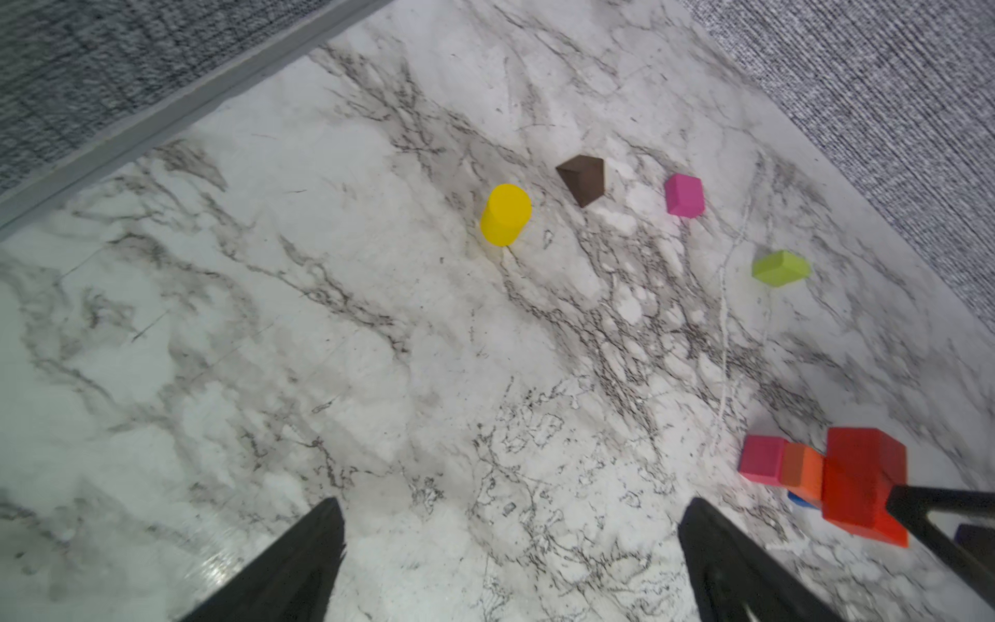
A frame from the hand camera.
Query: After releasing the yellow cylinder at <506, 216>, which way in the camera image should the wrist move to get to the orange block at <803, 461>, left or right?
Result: Right
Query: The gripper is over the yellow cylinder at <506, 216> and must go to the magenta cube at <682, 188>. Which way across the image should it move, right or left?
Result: Right
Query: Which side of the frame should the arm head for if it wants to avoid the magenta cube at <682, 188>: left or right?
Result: Left
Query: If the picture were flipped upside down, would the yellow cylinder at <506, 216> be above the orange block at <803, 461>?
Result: No
